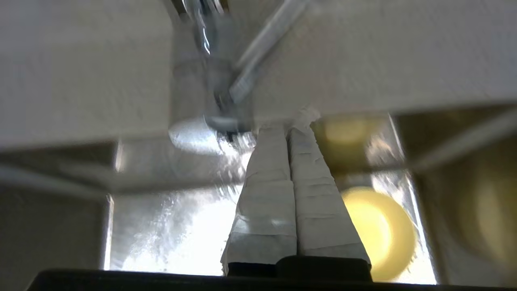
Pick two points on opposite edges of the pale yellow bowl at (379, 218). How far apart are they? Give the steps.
Physical span ≈ 11.7 cm
Edge pixels: (368, 187), (400, 272)
Apparent span = √((400 - 368)² + (272 - 187)²) = 91 px
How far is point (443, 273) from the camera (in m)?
0.338
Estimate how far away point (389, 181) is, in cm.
38.7
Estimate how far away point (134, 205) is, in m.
0.401
